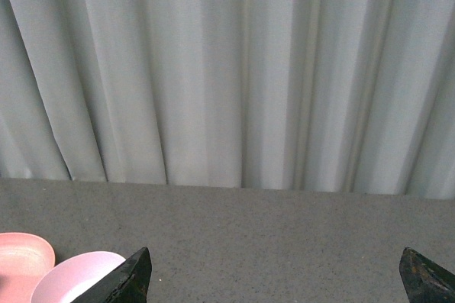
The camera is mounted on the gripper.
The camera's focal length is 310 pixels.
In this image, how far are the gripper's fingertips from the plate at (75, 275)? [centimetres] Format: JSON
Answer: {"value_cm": 43.0}
